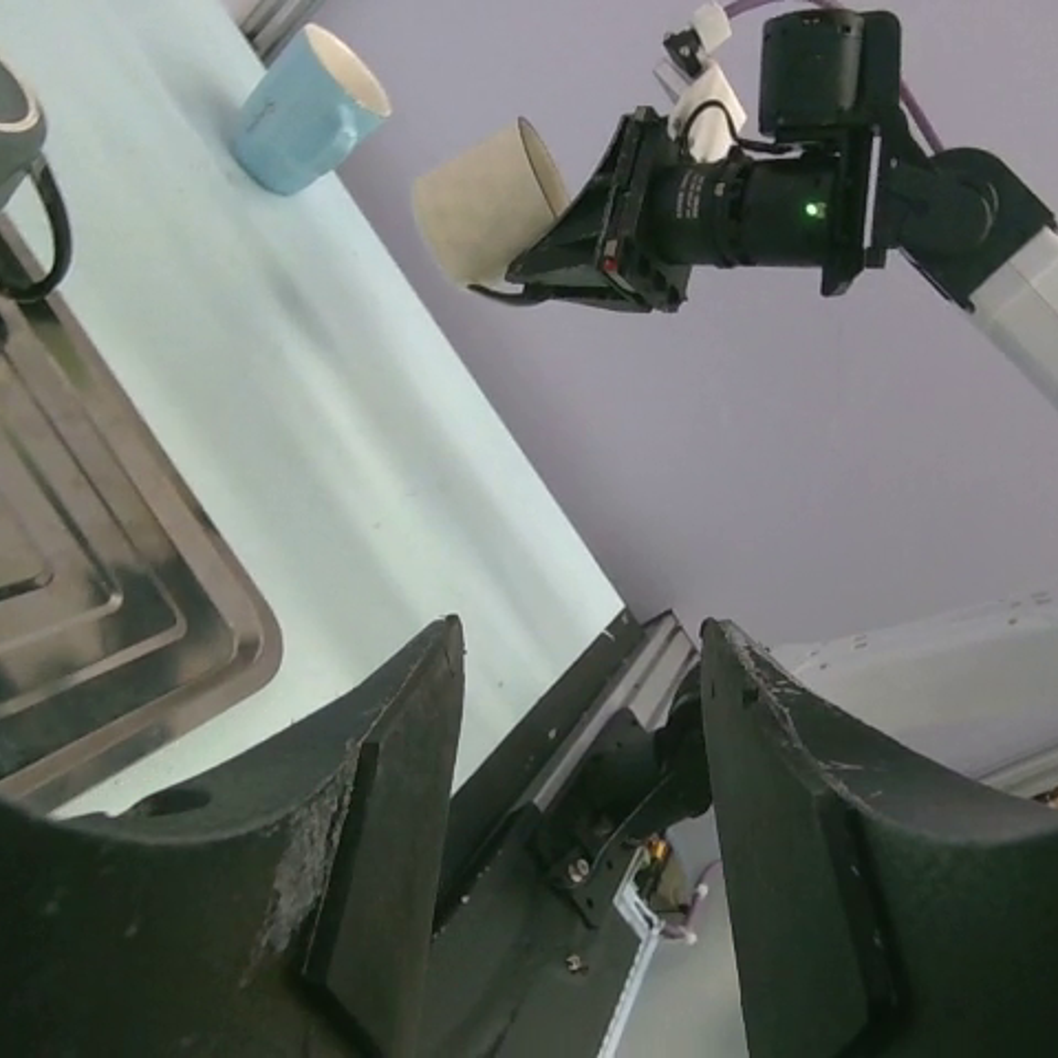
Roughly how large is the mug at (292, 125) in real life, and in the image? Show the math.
Actual span: about 12.7 cm
Edges: (246, 171), (359, 59)
Span in the image = sqrt((359 - 246)^2 + (171 - 59)^2) = 159 px
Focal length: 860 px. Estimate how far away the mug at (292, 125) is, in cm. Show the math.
Distance = focal length * actual span / span in the image = 860 * 12.7 / 159 = 68.7 cm
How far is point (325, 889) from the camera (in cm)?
7.5
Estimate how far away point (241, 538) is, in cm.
47.1
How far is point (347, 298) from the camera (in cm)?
71.1
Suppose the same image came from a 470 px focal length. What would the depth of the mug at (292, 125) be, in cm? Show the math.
Distance = focal length * actual span / span in the image = 470 * 12.7 / 159 = 37.5 cm
